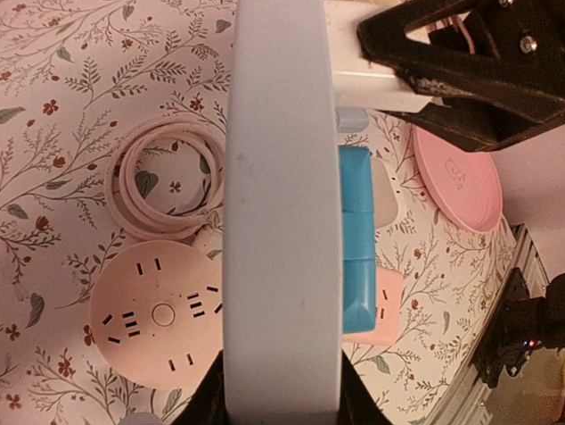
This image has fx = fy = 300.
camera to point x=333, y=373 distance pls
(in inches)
~2.4 inches
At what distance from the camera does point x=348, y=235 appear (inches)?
~3.5 inches
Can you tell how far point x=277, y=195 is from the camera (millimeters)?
~67 millimeters
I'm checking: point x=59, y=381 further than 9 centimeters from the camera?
yes
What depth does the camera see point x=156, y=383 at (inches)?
~6.4 inches
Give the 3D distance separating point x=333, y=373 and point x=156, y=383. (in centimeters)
~15.4 centimeters
